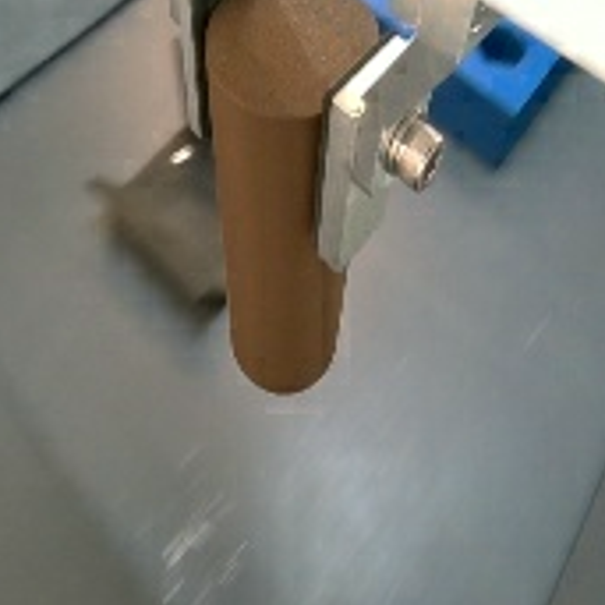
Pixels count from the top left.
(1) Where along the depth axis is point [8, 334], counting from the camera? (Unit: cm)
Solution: 38.9cm
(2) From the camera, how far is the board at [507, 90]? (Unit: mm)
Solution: 442mm
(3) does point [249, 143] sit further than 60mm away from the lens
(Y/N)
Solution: Y
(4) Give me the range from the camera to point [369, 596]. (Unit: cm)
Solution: 33.4cm
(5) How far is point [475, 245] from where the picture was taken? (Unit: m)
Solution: 0.442m
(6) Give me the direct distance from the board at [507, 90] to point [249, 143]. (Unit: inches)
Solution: 15.1in
